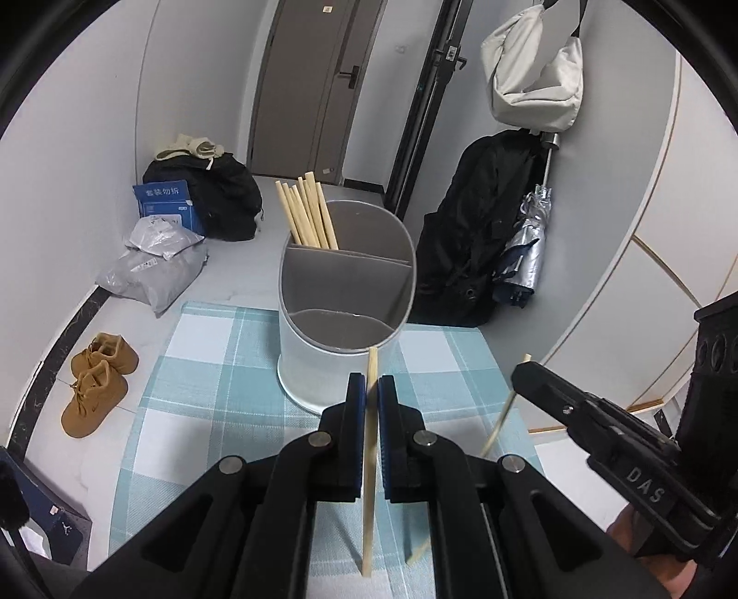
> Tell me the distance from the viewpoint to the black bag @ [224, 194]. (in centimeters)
104.5 centimeters
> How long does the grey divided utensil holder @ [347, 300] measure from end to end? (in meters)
0.172 meters
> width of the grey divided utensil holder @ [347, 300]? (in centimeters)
10.3 centimeters
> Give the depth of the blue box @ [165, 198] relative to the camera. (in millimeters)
889 millimeters
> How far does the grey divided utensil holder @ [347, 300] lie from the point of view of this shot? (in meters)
0.252 meters
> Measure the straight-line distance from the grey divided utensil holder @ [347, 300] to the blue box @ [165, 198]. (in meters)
1.145 meters
